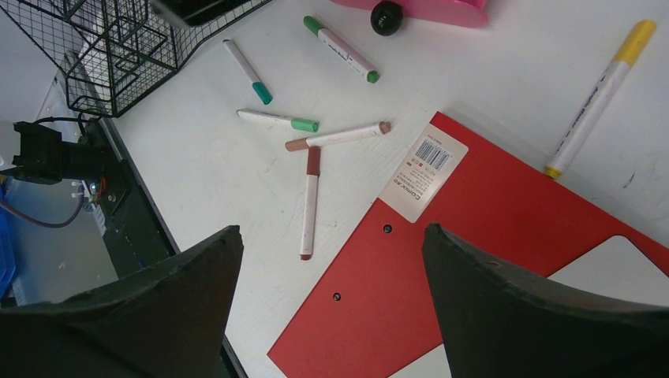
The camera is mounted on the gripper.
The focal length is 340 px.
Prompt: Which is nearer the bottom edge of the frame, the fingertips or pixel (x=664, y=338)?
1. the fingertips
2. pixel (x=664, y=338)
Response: 2

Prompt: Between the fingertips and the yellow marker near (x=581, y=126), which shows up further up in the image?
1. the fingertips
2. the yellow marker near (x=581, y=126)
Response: 2

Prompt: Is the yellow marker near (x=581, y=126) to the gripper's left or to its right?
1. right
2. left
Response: 1

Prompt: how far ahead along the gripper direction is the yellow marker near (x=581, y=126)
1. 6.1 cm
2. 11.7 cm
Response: 2

